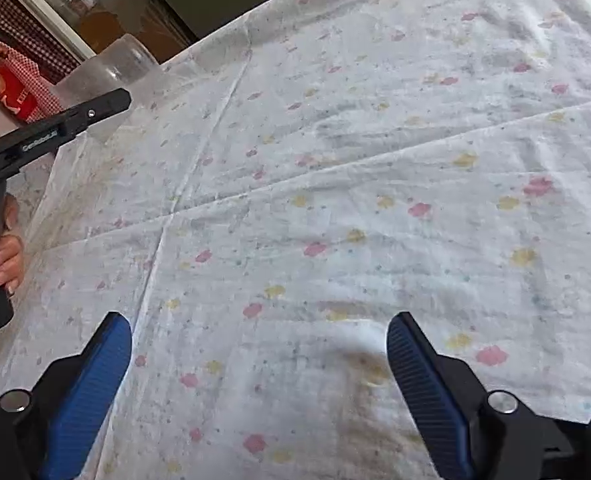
| camera range to the surface at (108, 453) | 17.2 cm. |
| viewer distance to the cup at (110, 72) | 29.0 cm. |
| the surface at (355, 98) observed depth | 22.6 cm. |
